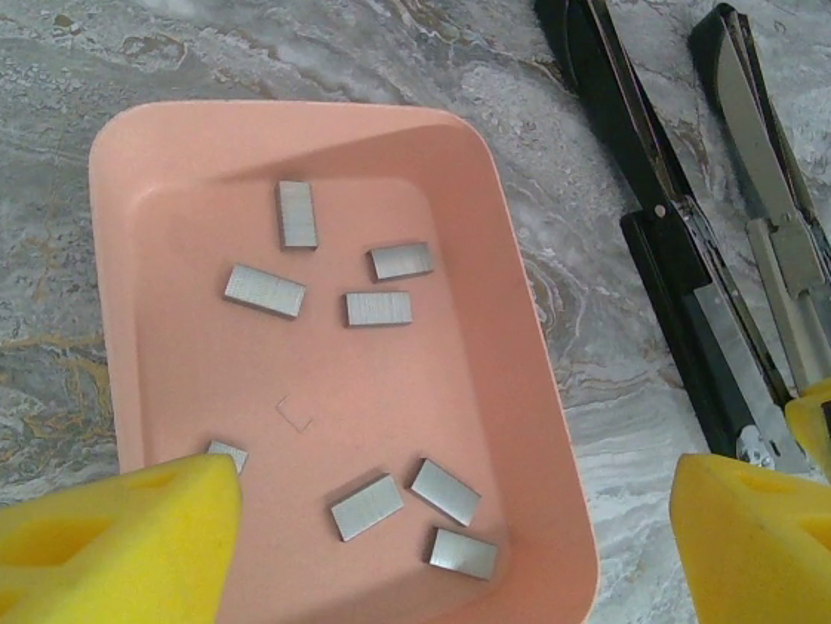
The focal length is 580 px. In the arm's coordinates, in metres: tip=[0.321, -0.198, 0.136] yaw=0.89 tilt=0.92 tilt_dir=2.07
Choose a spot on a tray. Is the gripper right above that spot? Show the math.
Tray: pixel (142, 157)
Spot straight below the gripper: (298, 494)
Gap right in the image ≈ -0.064 m
Gap up in the image ≈ 0.098 m
Image right, in the arm's axes = (cos(yaw), sin(yaw)) = (cos(0.89), sin(0.89)) = (0.629, 0.777)
Image up, in the arm's axes = (-sin(yaw), cos(yaw)) = (-0.777, 0.629)
Move = gap right · image right + gap up · image up = -0.064 · (0.629, 0.777) + 0.098 · (-0.777, 0.629) = (-0.116, 0.012) m
New position = tip + move = (0.321, -0.198) + (-0.116, 0.012) = (0.205, -0.186) m
Distance to move = √((-0.116)² + 0.012²) = 0.117 m
Lined up (within 0.02 m)? 0.117 ≥ 0.02, so no
